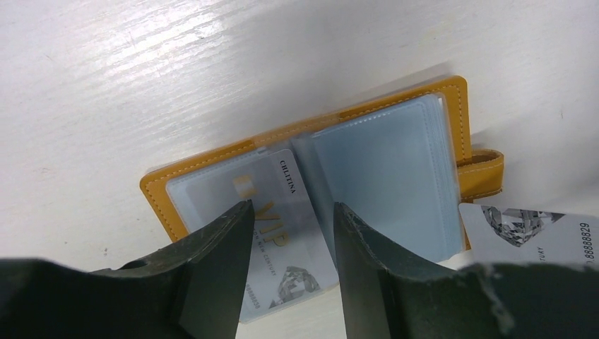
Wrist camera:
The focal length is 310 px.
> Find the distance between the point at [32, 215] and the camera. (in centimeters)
Its depth is about 15 cm.
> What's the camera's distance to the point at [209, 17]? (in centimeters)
It's 12 cm away.
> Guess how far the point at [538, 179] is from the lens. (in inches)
The point at [538, 179] sits about 7 in away.
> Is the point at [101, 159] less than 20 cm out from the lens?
yes
